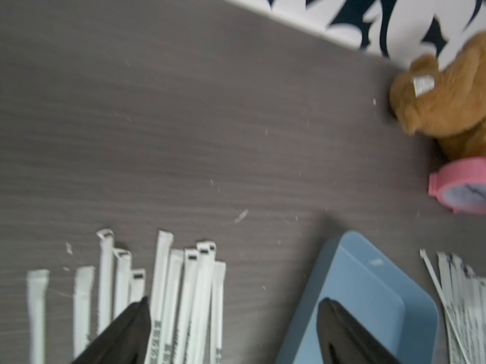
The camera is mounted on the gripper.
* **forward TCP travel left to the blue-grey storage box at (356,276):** 17.5 centimeters.
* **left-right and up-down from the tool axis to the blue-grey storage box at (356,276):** 18.1 centimeters right and 16.5 centimeters down.
